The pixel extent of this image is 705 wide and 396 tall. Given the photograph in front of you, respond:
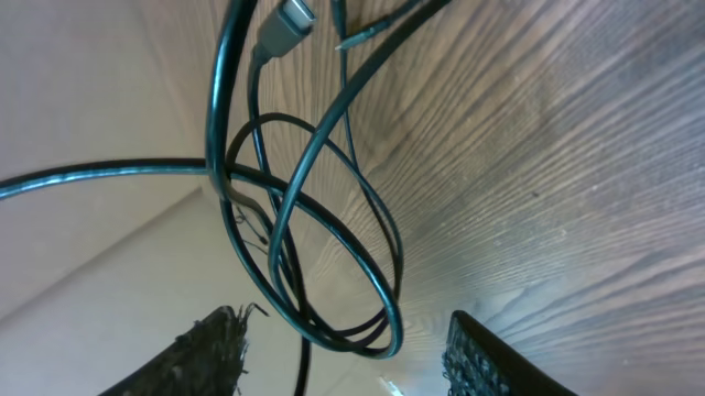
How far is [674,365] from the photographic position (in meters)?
0.231

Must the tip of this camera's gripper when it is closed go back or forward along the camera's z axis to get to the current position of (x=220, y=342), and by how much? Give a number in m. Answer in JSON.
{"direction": "back", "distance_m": 0.017}

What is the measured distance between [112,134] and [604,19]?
26.32 inches

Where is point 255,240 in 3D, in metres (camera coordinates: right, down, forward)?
(-0.236, 0.110, 0.893)

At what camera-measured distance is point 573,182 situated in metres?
0.196

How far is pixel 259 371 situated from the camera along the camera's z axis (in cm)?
86.2

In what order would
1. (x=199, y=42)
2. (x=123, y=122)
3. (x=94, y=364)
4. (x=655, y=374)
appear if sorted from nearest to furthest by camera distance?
(x=655, y=374)
(x=199, y=42)
(x=123, y=122)
(x=94, y=364)

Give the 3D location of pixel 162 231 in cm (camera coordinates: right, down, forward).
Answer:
(-49.7, 9.4, 94.6)

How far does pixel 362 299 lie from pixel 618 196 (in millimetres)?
467

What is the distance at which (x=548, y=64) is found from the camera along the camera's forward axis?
166mm

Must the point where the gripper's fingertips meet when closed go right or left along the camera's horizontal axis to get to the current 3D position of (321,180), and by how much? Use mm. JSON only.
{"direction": "left", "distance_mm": 33}

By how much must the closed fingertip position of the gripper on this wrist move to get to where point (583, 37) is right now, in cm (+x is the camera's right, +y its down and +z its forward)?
(10.0, -10.2, 5.5)

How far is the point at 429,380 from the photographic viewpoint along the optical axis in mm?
638

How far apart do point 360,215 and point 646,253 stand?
0.256 metres

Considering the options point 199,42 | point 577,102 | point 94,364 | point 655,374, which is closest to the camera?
point 577,102

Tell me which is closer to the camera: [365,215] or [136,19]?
[365,215]

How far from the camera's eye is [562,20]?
15.1cm

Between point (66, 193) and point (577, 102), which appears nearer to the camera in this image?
point (577, 102)

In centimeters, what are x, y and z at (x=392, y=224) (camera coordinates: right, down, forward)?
(4.4, 2.9, 36.5)

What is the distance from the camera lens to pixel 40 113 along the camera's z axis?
1.538ft

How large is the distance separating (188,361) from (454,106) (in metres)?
0.199

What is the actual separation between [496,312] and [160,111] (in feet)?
2.032

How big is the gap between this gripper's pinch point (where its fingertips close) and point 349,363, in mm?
909

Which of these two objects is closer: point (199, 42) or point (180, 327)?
point (199, 42)

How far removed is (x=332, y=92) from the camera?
0.964 ft

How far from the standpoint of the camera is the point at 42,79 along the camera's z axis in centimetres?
43.9

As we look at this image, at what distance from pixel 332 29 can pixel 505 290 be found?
252 millimetres
